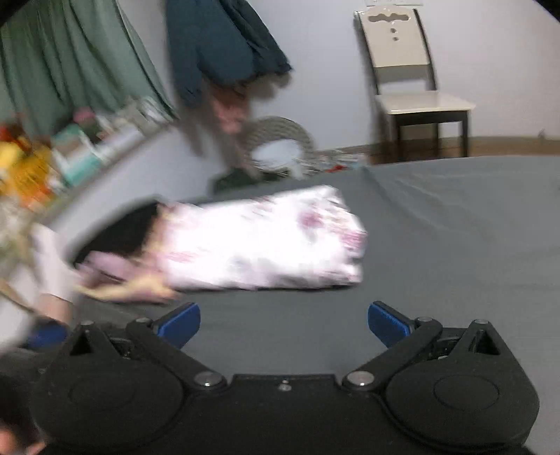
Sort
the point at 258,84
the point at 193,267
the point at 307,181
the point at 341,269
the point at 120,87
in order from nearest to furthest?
the point at 341,269, the point at 193,267, the point at 307,181, the point at 120,87, the point at 258,84

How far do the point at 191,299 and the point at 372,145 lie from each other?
4.834 feet

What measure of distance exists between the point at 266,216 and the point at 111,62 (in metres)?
1.238

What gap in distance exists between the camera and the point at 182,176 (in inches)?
47.88

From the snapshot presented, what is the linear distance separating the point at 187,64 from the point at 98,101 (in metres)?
0.609

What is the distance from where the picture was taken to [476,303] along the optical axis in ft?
0.655

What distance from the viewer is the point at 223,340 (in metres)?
0.263

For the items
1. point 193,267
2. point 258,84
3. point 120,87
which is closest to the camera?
point 193,267

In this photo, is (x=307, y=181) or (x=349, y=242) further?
(x=307, y=181)

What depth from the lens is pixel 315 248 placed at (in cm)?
26.8

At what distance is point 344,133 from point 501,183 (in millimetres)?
1276

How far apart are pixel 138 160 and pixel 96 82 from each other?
0.607m

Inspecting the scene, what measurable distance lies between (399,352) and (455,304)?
19.6 cm

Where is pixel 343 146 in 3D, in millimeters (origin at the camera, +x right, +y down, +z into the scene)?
(367, -592, 1516)

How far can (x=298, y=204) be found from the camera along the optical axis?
321mm

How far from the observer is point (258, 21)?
93.8cm

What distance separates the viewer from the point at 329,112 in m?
1.381

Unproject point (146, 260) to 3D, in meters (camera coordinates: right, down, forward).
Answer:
(-0.203, 0.027, 0.344)

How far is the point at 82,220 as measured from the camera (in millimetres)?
674

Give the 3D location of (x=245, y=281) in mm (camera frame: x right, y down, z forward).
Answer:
(-47, 47, 305)

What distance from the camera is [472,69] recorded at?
0.947 meters

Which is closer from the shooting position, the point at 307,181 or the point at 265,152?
the point at 307,181
